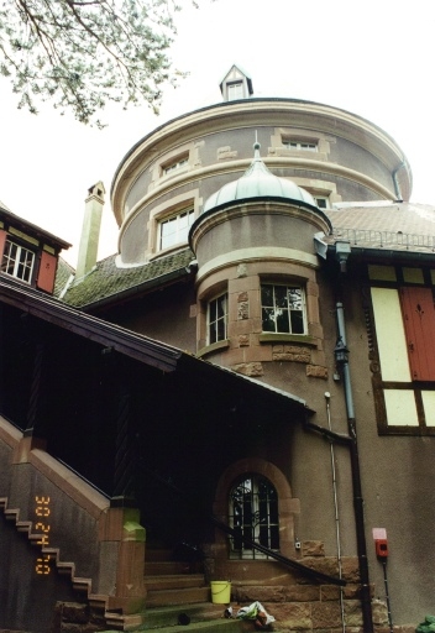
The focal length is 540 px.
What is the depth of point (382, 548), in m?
7.684
